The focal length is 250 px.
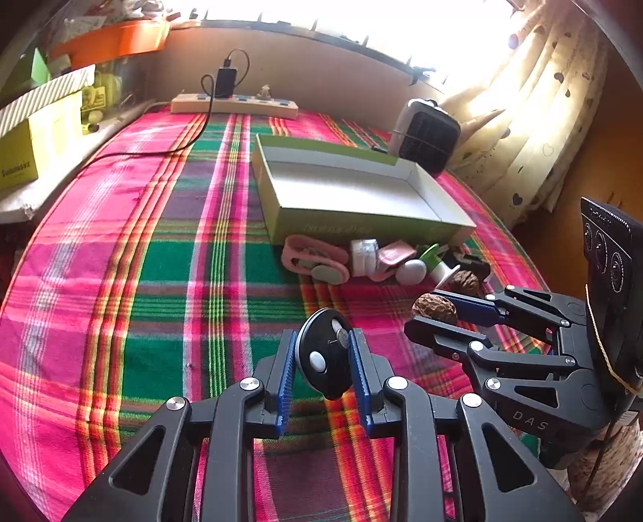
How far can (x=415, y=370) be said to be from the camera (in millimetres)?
150

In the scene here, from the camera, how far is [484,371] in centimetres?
9.5

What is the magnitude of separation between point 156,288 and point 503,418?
0.199 metres

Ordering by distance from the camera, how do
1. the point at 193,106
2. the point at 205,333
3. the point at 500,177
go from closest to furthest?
the point at 205,333
the point at 193,106
the point at 500,177

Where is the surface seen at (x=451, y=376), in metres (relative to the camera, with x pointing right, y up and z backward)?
(0.096, -0.077, -0.154)

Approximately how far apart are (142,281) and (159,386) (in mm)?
71

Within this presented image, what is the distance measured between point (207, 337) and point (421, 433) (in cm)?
11.7

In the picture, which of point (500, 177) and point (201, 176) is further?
point (500, 177)

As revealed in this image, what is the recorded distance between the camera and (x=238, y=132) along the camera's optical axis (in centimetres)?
31.2

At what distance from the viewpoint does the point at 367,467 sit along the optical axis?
0.101 metres

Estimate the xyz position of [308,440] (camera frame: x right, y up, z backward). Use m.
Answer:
(-0.006, -0.085, -0.106)

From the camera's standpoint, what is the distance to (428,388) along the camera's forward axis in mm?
143

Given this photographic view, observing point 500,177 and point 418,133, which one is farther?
point 500,177

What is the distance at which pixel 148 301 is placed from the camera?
125mm

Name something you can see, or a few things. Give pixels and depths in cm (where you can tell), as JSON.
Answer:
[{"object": "curtain", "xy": [535, 121]}, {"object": "black disc", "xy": [324, 363], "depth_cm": 10.7}]

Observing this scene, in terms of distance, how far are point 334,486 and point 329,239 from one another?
0.548 ft

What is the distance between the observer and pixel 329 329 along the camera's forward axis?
4.60 inches

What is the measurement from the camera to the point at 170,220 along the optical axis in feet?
0.557
